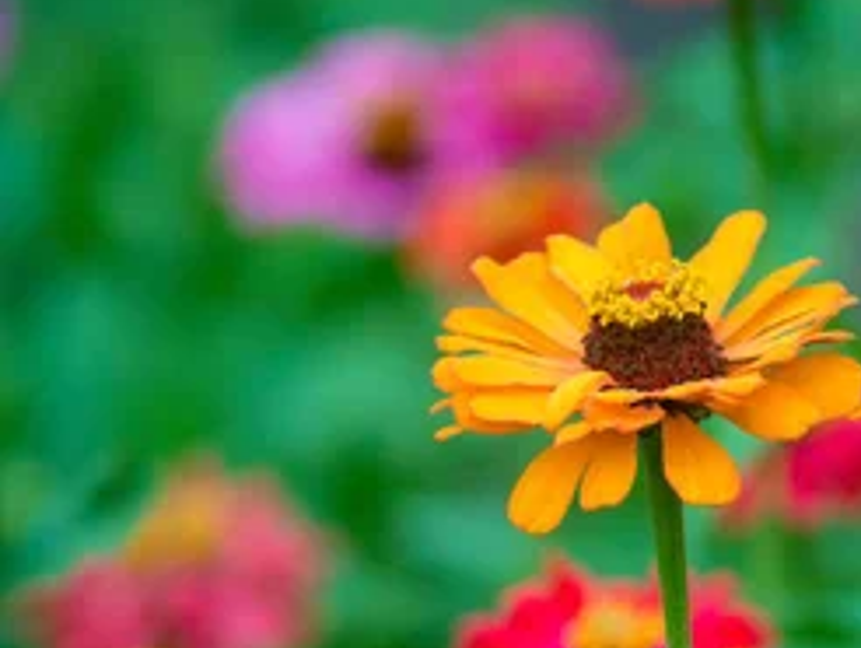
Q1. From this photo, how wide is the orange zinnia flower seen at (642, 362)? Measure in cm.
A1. 6.3

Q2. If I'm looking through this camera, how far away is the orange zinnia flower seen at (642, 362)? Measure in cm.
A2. 59.7

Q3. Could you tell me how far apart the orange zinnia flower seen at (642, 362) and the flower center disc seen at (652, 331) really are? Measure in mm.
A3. 6

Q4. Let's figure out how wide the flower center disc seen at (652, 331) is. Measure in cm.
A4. 2.0

